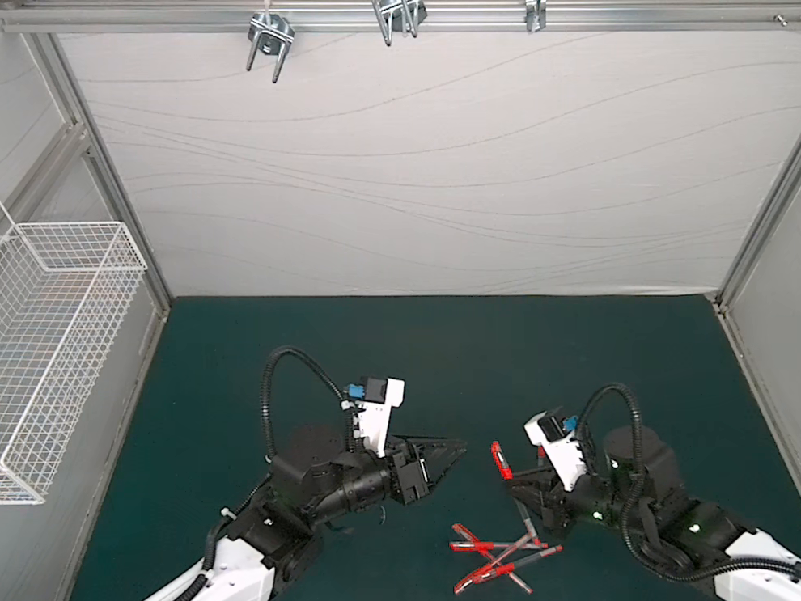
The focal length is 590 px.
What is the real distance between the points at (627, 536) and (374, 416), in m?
0.302
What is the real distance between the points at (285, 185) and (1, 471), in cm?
67.2
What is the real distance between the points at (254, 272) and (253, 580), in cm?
79.2
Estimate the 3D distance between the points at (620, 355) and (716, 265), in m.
0.294
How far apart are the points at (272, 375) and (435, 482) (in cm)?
23.1
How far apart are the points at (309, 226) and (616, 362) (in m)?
0.652
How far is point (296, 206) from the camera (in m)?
1.087
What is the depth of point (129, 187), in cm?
105.5
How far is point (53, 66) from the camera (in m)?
0.868
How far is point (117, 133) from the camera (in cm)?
97.8
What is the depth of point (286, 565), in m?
0.581
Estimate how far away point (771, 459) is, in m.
1.015
